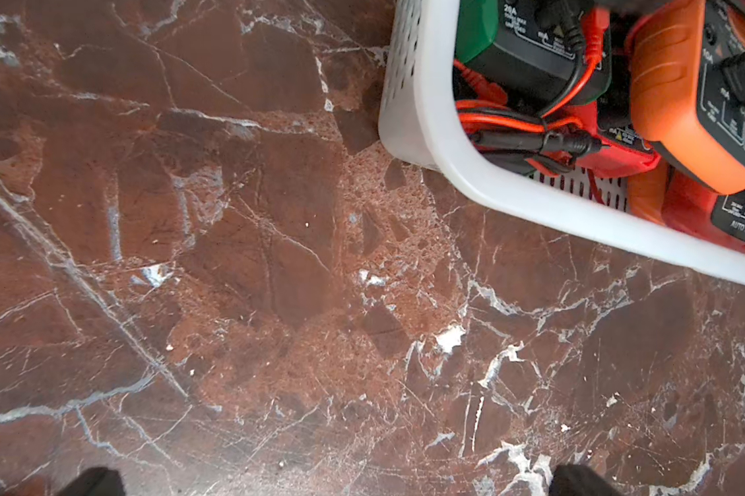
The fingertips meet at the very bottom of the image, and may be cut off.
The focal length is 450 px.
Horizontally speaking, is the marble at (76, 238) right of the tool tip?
No

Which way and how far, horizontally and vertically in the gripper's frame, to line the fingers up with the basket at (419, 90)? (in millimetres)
Right 27 millimetres, then up 63 millimetres

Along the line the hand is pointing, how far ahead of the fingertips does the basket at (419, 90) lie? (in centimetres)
8.4 centimetres

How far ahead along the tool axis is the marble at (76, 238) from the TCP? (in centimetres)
11.0 centimetres

